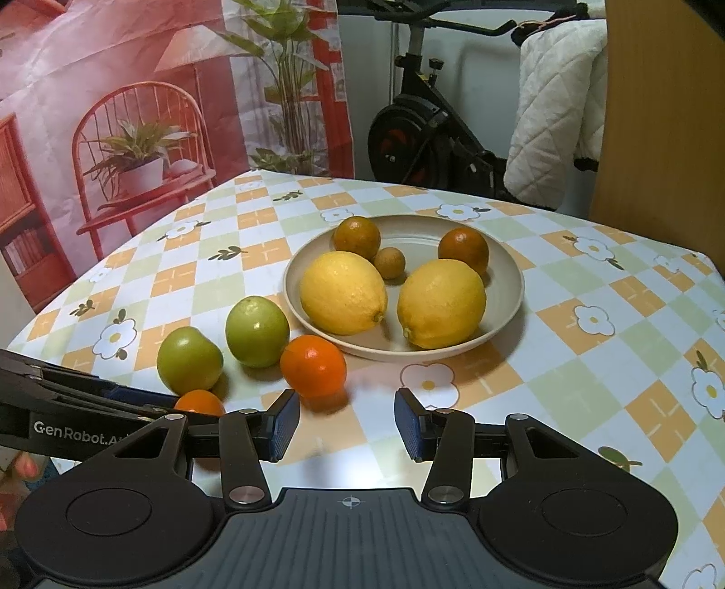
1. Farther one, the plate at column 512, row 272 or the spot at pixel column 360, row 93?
The spot at pixel column 360, row 93, by depth.
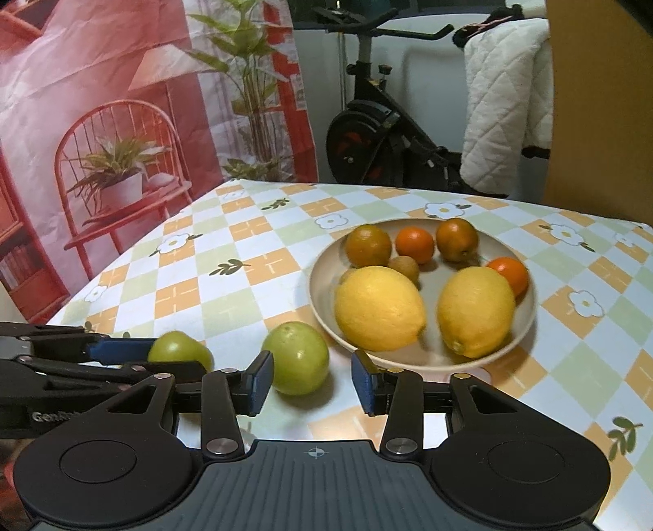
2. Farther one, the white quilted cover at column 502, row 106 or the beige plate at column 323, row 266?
The white quilted cover, by depth.
